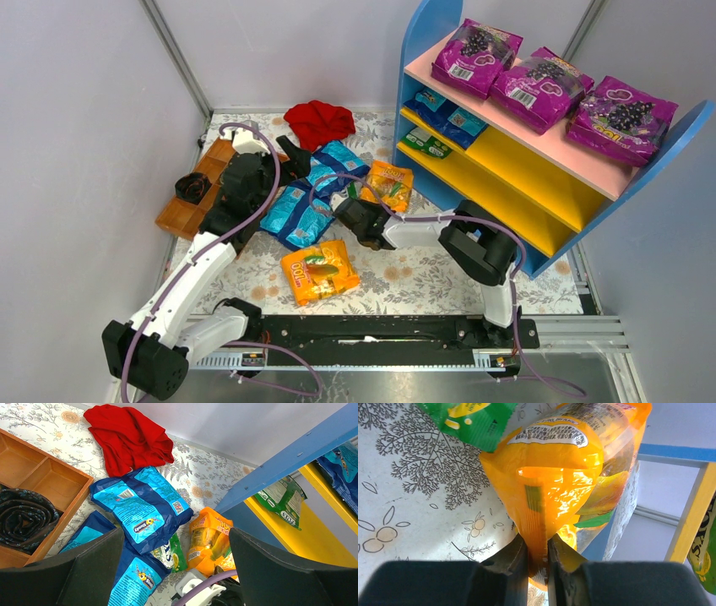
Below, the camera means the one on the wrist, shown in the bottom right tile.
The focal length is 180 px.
Query: i need the depth for the green candy bag at (471, 420)
(A) 6 cm
(B) 2 cm
(C) 4 cm
(D) 10 cm
Result: (D) 10 cm
Query: Need depth of the orange candy bag at (560, 458) from the camera.
(A) 19 cm
(B) 9 cm
(C) 4 cm
(D) 42 cm
Result: (B) 9 cm
Query: Give the depth of pixel (593, 412) relative to the camera.
(A) 12 cm
(B) 7 cm
Result: (A) 12 cm
Query: Pixel (373, 517) is how far from the camera?
(A) 3 cm
(B) 6 cm
(C) 16 cm
(D) 10 cm
Result: (D) 10 cm
Query: What is the distance between the camera and pixel (485, 502)?
(A) 37 cm
(B) 23 cm
(C) 15 cm
Result: (C) 15 cm
